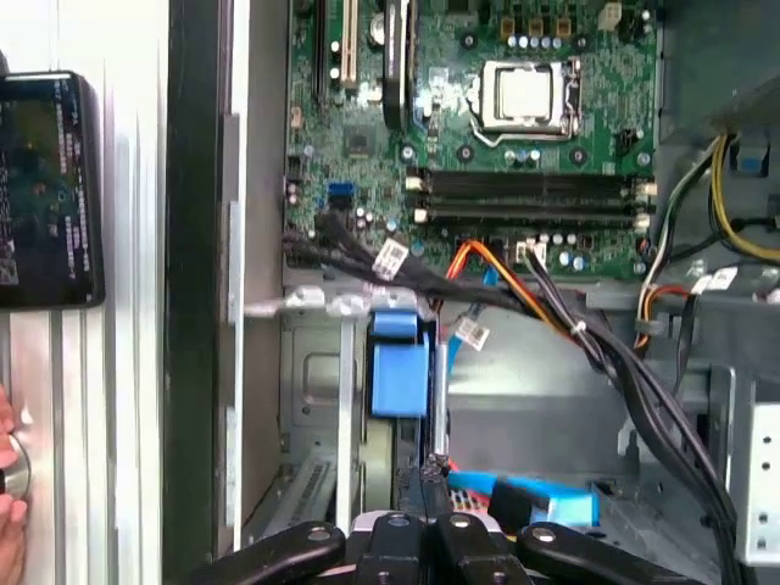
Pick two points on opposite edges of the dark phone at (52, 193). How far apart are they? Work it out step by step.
True size ≈ 16.3 cm
Endpoints: (52, 72), (52, 307)
Size in the image = 307 − 72 = 235 px
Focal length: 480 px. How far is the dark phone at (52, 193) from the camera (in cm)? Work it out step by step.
Distance from the camera = focal length × true size / size in the image = 480 × 16.3 / 235 = 33.3 cm
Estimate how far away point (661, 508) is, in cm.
30.3
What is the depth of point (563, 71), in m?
0.317
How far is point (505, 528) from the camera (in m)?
0.137
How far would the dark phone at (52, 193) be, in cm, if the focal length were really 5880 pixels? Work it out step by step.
Distance from the camera = focal length × true size / size in the image = 5880 × 16.3 / 235 = 407.8 cm
